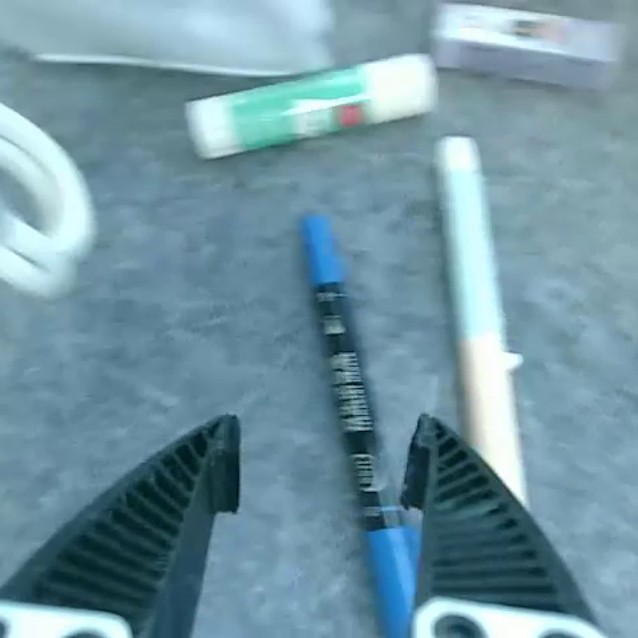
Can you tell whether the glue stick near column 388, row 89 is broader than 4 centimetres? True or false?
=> False
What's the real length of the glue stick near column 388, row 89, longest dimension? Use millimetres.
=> It's 87 millimetres long.
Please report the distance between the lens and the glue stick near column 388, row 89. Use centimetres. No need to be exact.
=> Roughly 20 centimetres from the viewpoint.
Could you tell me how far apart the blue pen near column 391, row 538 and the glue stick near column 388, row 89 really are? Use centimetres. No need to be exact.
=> Around 14 centimetres, point to point.
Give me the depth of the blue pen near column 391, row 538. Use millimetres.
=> It's about 170 millimetres away.
